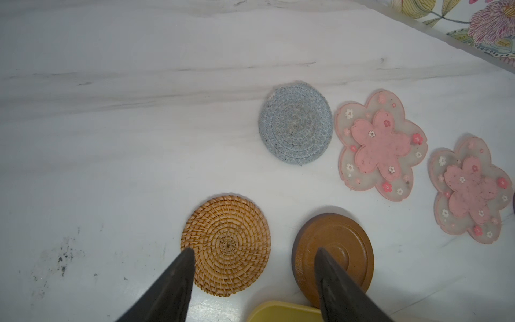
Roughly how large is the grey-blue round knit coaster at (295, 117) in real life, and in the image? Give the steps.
True size ≈ 10.4 cm
Edges: (283, 86), (308, 162)
Size in pixels = √((308 - 283)² + (162 - 86)²) = 80 px
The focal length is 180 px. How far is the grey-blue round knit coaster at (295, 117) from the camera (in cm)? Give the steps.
Depth = focal length · true size / size in pixels = 180 · 10.4 / 80 = 23.4 cm
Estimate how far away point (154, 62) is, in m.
0.234
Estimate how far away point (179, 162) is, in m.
0.225
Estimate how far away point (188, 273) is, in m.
0.087
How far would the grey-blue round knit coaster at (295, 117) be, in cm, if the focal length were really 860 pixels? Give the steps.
Depth = focal length · true size / size in pixels = 860 · 10.4 / 80 = 111.8 cm
